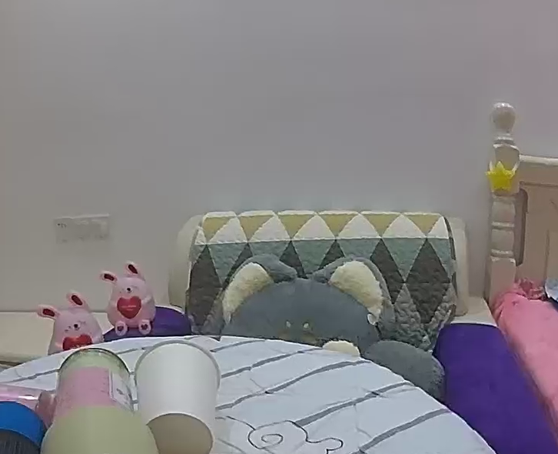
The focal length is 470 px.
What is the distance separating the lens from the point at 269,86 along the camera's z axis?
128.3cm

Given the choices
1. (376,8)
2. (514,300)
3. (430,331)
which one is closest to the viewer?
(430,331)

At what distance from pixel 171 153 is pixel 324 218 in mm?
501

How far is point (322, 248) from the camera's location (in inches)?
44.72

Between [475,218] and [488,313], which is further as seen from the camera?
[475,218]

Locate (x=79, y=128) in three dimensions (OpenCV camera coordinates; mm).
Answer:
(-639, -350, 1442)

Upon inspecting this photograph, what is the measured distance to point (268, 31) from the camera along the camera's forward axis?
1260 millimetres

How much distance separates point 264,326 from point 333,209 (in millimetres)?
441

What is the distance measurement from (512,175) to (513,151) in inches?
2.62

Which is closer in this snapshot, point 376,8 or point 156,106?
point 376,8

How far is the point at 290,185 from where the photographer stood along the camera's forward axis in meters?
1.313

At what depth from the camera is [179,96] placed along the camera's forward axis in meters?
1.349

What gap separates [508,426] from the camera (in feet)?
1.822

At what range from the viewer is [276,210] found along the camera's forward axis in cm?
133.3

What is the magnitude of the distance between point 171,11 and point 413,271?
39.96 inches

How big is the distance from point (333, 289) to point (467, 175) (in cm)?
50.9

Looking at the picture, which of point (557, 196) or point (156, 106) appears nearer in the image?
point (557, 196)

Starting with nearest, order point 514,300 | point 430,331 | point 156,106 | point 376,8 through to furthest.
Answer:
point 430,331 < point 514,300 < point 376,8 < point 156,106

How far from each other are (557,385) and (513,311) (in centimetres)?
38.5

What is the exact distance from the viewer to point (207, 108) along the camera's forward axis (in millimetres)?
1334

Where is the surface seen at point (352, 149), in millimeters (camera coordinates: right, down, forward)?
(193, -212, 1258)

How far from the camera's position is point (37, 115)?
58.10 inches

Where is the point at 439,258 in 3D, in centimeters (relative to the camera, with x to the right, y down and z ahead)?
(37.3, 6.2, 106.8)
